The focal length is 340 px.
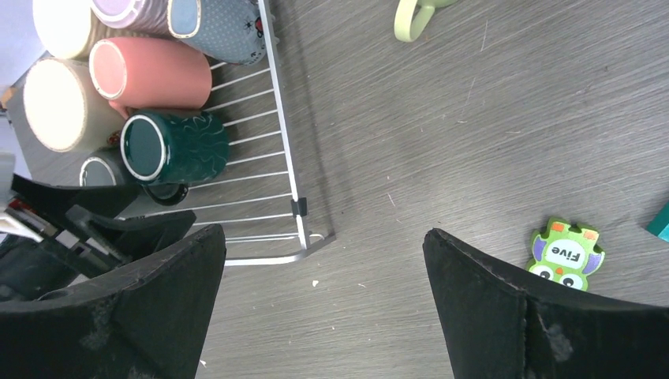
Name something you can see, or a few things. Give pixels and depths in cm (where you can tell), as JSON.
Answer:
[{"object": "rack", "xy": [280, 142]}, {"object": "pale green cup", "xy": [414, 16], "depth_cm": 29.0}, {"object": "green owl toy", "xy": [567, 253], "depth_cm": 30.3}]

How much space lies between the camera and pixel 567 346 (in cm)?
6.1

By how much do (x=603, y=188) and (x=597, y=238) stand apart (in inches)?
1.80

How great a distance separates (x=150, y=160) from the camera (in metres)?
0.359

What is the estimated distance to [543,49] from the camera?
0.999 ft

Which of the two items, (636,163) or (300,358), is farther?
(300,358)

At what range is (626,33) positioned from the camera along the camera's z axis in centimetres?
27.9

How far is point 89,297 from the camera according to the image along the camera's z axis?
0.073 m

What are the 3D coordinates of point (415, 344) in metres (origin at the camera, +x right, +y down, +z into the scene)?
(0.100, 0.178, 0.400)

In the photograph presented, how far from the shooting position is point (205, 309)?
0.416 feet

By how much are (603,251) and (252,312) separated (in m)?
0.427

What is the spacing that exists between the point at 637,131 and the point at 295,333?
1.434ft

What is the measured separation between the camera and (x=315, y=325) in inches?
17.98

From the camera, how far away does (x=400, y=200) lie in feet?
1.252

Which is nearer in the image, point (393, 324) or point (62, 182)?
point (393, 324)

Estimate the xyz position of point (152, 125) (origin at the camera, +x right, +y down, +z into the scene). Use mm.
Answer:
(-183, -71, 349)

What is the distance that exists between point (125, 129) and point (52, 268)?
6.32 inches

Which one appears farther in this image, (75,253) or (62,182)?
(62,182)
